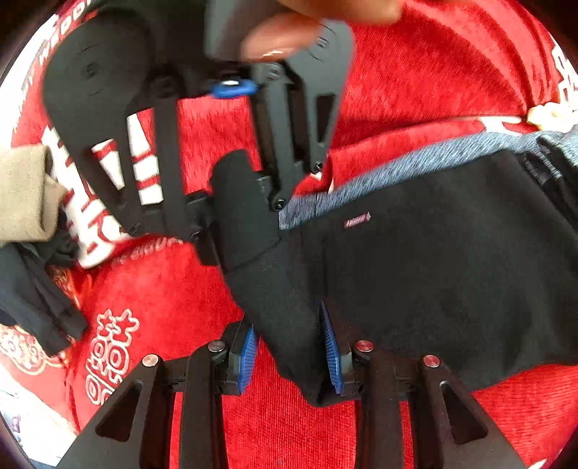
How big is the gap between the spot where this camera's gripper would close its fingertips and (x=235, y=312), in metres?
0.075

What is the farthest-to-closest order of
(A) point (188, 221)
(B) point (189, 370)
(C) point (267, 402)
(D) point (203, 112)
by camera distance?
(D) point (203, 112) → (C) point (267, 402) → (A) point (188, 221) → (B) point (189, 370)

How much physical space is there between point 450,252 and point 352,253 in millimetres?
70

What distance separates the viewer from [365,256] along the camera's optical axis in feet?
0.482

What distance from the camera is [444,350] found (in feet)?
0.303

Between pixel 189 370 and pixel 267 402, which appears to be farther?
pixel 267 402

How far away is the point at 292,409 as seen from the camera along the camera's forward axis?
11.9cm

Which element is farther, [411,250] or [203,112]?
[203,112]

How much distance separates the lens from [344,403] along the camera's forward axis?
11.1 cm

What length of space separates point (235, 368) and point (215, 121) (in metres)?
0.224

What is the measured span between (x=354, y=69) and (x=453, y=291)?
211 mm

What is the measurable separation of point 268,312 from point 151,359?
0.177ft

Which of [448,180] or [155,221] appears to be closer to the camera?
[155,221]

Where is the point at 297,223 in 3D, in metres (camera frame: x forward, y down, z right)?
(0.183, -0.018, 0.006)

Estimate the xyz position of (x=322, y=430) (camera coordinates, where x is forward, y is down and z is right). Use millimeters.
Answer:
(105, 119, 20)

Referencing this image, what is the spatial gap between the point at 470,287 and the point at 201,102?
0.916ft

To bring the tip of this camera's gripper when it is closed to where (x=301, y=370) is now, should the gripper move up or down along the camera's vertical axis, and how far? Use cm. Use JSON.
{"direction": "down", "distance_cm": 2.7}

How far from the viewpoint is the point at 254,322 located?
0.312 feet

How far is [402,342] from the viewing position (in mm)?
107

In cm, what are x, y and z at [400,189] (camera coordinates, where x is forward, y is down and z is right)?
(16.0, -4.4, 8.9)

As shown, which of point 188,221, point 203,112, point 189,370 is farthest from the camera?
point 203,112

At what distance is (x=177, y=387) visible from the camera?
0.198 feet

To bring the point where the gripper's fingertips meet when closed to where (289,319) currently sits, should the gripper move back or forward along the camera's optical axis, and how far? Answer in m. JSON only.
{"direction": "back", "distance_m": 0.035}

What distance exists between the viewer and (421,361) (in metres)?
0.063

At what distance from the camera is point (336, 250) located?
157mm

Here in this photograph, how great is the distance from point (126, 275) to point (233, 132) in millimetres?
262

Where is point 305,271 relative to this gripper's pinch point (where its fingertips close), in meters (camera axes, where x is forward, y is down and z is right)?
(0.021, -0.017, 0.011)
